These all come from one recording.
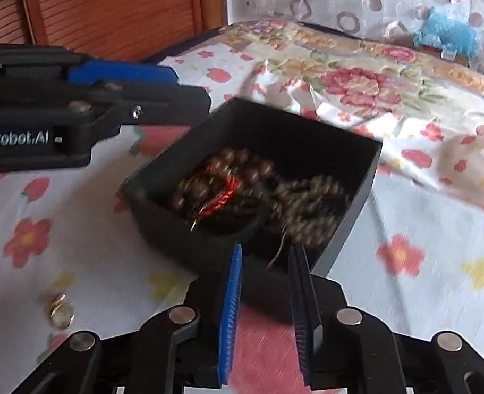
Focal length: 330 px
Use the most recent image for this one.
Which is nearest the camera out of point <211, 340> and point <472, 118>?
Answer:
Point <211, 340>.
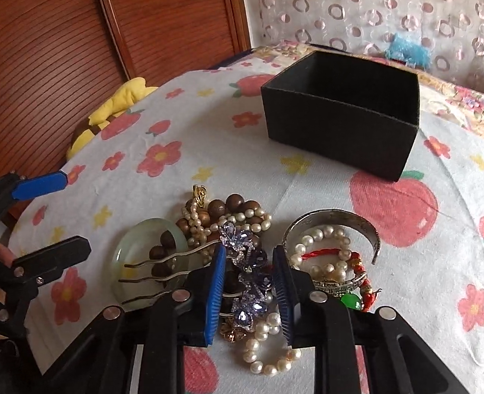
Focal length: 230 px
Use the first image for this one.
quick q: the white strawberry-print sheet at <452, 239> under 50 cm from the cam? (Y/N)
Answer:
Y.
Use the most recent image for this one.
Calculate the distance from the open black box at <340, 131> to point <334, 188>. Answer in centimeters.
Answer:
4.4 cm.
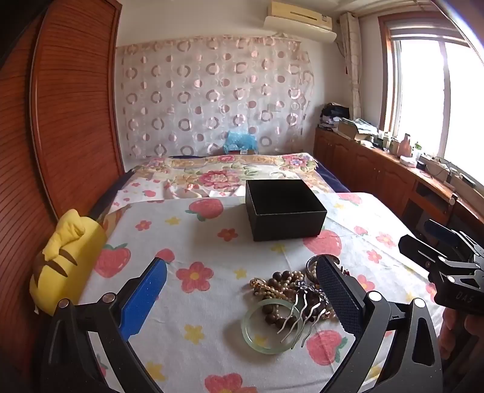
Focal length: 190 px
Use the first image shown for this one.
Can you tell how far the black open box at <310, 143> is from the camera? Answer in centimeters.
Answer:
23.7 cm.
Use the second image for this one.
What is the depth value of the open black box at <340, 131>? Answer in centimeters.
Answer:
15.7 cm.
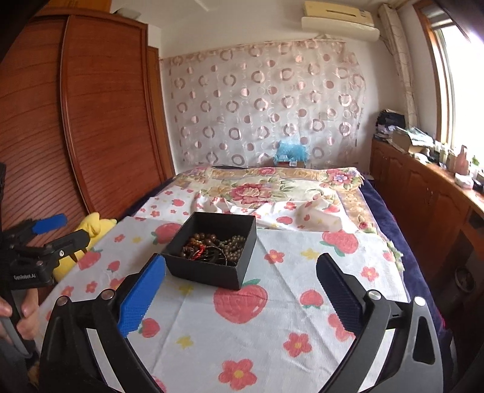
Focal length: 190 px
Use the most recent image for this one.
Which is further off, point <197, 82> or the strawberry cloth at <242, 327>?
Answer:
Point <197, 82>.
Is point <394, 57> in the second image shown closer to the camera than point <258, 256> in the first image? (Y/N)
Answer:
N.
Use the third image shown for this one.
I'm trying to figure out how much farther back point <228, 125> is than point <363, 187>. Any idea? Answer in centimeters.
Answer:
56.4 cm.
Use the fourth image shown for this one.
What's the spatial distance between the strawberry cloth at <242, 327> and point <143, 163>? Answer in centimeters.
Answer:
126.9 cm.
